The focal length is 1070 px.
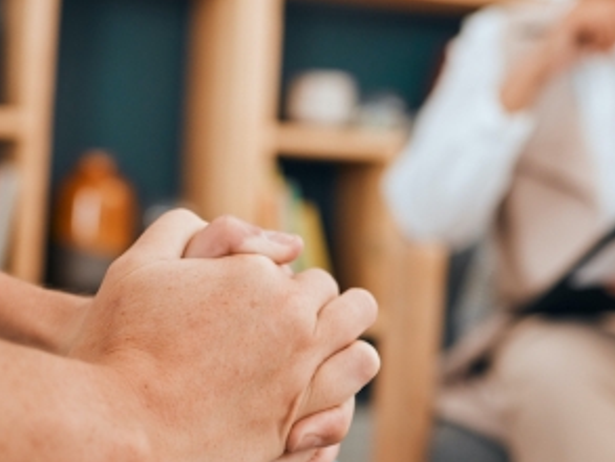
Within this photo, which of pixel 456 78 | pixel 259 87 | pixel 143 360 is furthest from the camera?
pixel 259 87

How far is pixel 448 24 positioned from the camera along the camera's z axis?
112 inches

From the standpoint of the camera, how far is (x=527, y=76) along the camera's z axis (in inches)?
59.8

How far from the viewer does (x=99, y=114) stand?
2591 mm

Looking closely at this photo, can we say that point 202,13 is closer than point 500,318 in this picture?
No

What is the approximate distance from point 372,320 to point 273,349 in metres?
0.09

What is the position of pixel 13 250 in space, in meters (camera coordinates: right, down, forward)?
(-0.61, 0.04, 2.27)

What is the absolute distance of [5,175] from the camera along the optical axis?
225cm

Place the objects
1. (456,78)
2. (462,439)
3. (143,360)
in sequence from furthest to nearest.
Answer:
(456,78), (462,439), (143,360)

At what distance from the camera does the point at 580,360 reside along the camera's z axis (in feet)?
4.37

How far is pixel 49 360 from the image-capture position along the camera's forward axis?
0.46m

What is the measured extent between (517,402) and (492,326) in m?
0.20

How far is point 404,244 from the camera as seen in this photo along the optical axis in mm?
1405

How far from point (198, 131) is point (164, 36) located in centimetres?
26

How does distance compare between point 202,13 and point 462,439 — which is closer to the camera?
point 462,439

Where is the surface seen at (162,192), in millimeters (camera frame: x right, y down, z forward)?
(-358, -97, 2665)

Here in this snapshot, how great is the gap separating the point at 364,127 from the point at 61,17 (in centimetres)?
76

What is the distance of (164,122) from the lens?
2.66 meters

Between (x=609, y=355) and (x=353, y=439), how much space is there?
117cm

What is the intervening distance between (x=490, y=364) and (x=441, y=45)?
148 cm

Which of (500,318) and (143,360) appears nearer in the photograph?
(143,360)

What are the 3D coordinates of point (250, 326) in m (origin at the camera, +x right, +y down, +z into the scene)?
(-0.03, 0.05, 0.55)

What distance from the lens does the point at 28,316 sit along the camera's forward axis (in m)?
0.64
